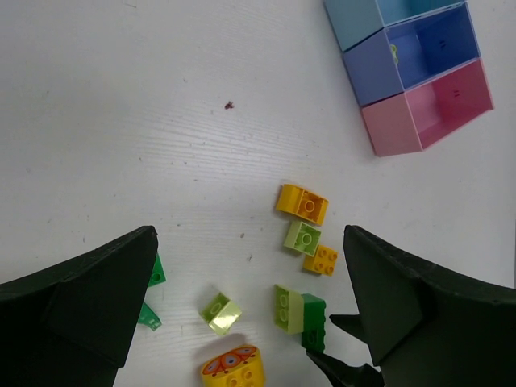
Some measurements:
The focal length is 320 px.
As the camera sees it, how much left or right, up or down, and forward or back does the small orange plate seen at <322, 260> need to travel to get to the orange brick seen at <302, 204>? (in cm)
Answer:
Left by 2.4 cm, then up by 6.6 cm, then back by 1.2 cm.
For the lime brick seen at <302, 237> to reach the location of the small orange plate seen at <322, 260>, what distances along the camera's left/right, up/down and forward/back are needed? (in cm)
Answer:
Right by 2.5 cm, then down by 2.8 cm, then forward by 1.5 cm.
